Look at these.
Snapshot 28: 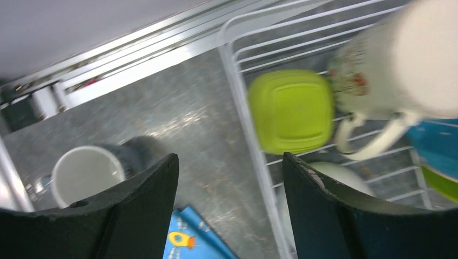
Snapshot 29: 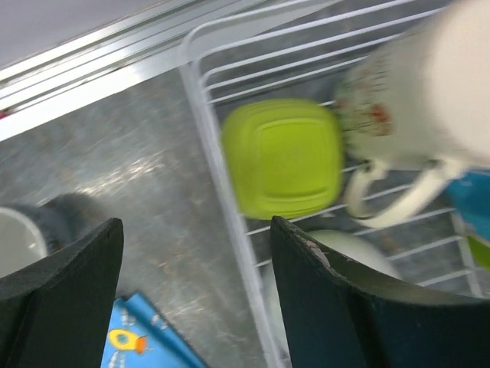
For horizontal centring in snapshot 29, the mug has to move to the left.
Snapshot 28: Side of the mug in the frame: right.
